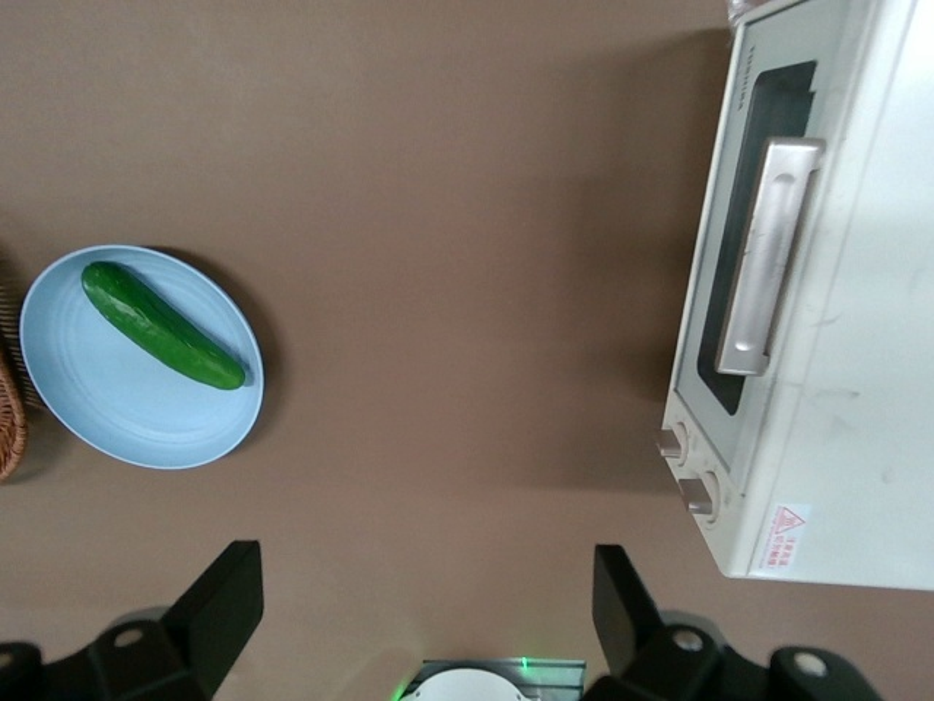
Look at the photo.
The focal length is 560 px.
1. Please say distance from gripper finger tip until the silver handle at column 790, row 161.
Around 269 mm
